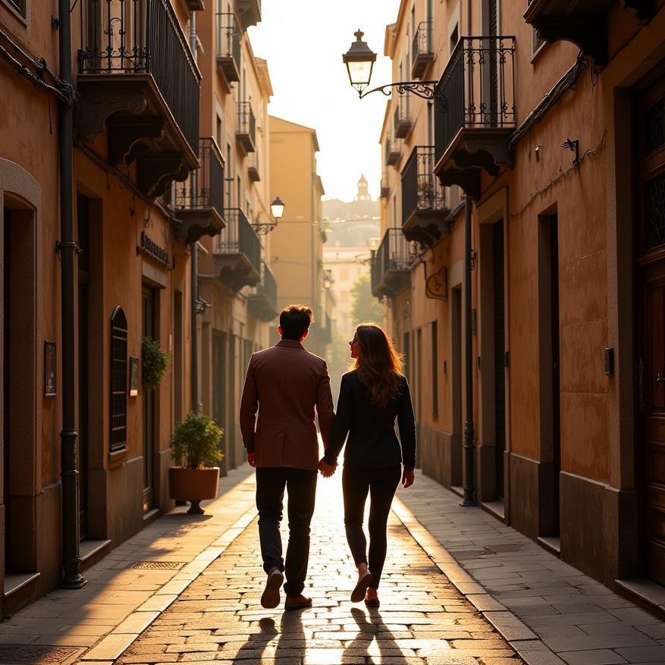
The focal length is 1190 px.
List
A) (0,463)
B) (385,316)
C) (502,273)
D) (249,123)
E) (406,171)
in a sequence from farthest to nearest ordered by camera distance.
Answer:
(385,316) → (249,123) → (406,171) → (502,273) → (0,463)

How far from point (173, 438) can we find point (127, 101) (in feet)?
20.8

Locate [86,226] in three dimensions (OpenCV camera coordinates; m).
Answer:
(-2.40, -1.03, 11.53)

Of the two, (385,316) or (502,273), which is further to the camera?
(385,316)

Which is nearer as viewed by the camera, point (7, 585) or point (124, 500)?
point (7, 585)

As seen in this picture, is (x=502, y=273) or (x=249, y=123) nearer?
(x=502, y=273)

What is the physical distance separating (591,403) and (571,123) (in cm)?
251

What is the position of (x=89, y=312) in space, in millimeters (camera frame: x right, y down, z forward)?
(-2350, -198, 11480)

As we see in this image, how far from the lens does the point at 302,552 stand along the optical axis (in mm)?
8030

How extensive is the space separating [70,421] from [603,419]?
4259mm

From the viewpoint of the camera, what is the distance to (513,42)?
13405 mm

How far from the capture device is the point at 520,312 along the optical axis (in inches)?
510

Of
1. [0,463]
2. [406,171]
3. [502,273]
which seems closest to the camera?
[0,463]

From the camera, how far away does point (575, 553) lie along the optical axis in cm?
974

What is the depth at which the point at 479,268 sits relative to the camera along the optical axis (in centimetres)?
1595

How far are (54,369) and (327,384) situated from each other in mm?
2576

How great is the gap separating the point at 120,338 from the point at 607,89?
5.79 m

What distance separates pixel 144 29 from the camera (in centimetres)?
1251

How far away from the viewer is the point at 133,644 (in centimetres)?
689

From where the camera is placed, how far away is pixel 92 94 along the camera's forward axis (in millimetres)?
10477

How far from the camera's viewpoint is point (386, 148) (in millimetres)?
35703

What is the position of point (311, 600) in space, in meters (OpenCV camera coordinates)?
(-0.15, 1.84, 8.12)

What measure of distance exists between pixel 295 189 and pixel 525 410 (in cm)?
3733
